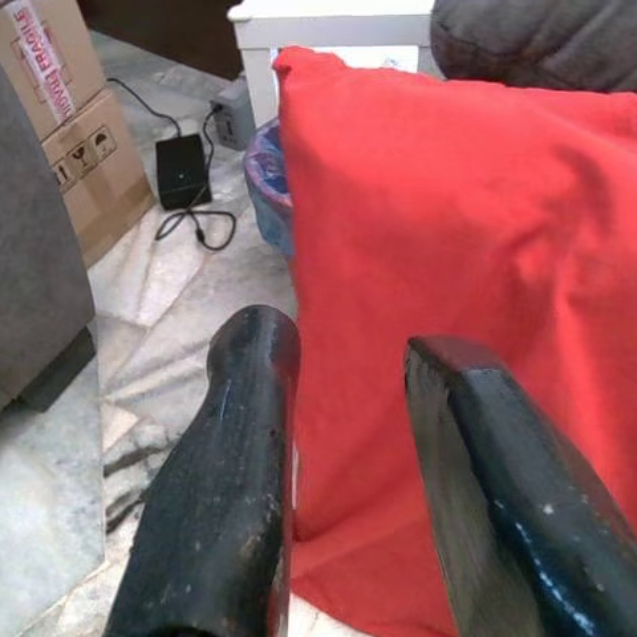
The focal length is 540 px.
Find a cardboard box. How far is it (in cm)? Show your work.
Position in the image: (92, 155)
Endpoints: (77, 114), (121, 235)
Span in the image = sqrt((121 - 77)^2 + (235 - 114)^2) = 129 px
Physical span: about 22.3 cm
Distance from the camera = focal length * physical span / span in the image = 540 * 22.3 / 129 = 93.3 cm
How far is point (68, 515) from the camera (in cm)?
67.8
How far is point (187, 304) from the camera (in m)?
0.884
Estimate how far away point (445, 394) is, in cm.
7.4
